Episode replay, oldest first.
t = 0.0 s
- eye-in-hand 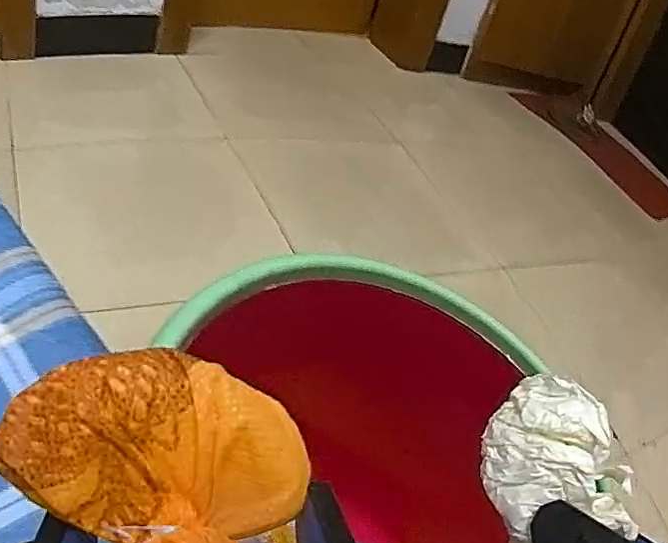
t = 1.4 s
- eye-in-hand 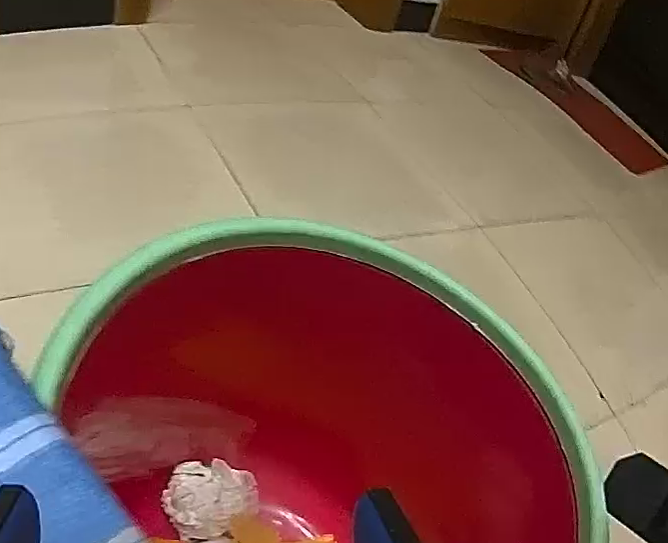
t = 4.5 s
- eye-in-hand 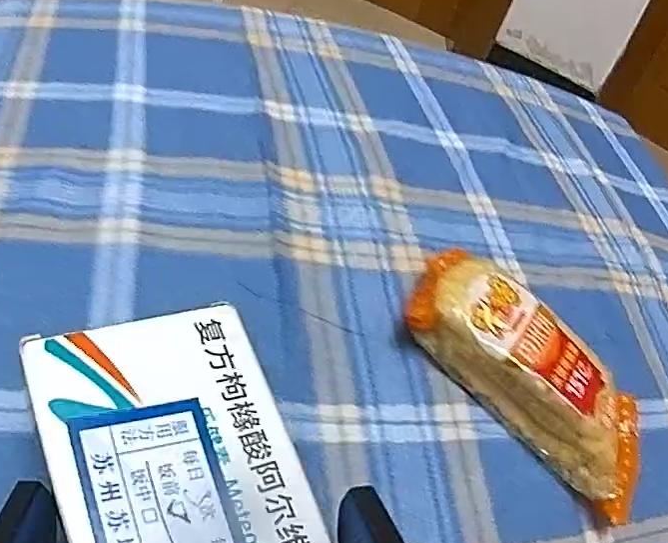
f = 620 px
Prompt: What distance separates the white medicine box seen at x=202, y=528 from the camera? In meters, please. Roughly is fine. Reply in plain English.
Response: The distance between the lens and the white medicine box seen at x=202, y=528 is 0.1 metres.

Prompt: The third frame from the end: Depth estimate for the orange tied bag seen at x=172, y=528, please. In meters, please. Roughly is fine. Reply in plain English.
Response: The camera's distance to the orange tied bag seen at x=172, y=528 comes out to 0.1 metres.

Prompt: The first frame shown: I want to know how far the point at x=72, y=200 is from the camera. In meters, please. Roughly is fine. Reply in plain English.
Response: Looking through the camera, the point at x=72, y=200 is about 1.1 metres away.

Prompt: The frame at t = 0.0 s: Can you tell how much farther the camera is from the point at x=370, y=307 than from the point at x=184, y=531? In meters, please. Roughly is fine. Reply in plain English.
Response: Seen from the camera, the point at x=370, y=307 lies further off than the point at x=184, y=531 by about 0.3 metres.

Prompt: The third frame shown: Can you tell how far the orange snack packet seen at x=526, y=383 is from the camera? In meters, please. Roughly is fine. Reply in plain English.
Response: The camera depth at the orange snack packet seen at x=526, y=383 is 0.2 metres.

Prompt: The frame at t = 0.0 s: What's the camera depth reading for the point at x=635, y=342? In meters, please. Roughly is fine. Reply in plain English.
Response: The point at x=635, y=342 is at a depth of 1.4 metres.

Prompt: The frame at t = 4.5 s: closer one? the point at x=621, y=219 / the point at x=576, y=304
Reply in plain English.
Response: In the comparison between the point at x=621, y=219 and the point at x=576, y=304, the closer to the camera is the point at x=576, y=304.

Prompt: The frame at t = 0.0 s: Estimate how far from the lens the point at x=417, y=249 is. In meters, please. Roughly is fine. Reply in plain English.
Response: From where the picture was taken, the point at x=417, y=249 is about 1.3 metres away.

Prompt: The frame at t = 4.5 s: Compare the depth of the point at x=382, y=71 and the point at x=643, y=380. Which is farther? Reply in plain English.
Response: Between the point at x=382, y=71 and the point at x=643, y=380, the object deeper in the scene is the point at x=382, y=71.

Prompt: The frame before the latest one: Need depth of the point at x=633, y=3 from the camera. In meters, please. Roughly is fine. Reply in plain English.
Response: Judging by eye, the point at x=633, y=3 is 2.3 metres from the camera.

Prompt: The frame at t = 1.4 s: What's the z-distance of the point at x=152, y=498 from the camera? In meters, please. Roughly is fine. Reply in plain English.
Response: The camera is separated from the point at x=152, y=498 by 0.4 metres.

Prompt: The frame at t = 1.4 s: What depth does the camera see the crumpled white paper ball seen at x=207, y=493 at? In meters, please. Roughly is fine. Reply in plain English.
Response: From the lens, the crumpled white paper ball seen at x=207, y=493 is about 0.4 metres away.

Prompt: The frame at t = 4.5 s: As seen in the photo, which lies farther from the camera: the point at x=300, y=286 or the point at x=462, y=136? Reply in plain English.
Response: Of the point at x=300, y=286 and the point at x=462, y=136, the one with the larger depth is the point at x=462, y=136.

